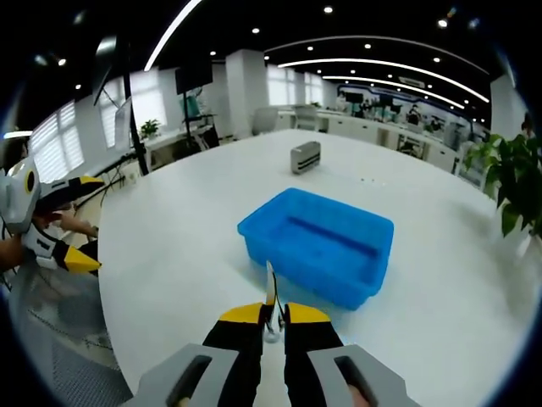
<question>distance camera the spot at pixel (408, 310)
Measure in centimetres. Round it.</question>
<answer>14</answer>
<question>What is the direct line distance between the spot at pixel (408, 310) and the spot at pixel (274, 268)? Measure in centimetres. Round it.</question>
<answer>18</answer>
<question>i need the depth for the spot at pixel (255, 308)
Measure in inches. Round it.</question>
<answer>4</answer>
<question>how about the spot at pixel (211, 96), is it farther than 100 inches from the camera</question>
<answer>Yes.</answer>
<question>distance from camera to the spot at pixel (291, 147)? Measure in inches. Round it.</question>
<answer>27</answer>
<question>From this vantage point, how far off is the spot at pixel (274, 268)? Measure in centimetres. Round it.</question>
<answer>20</answer>
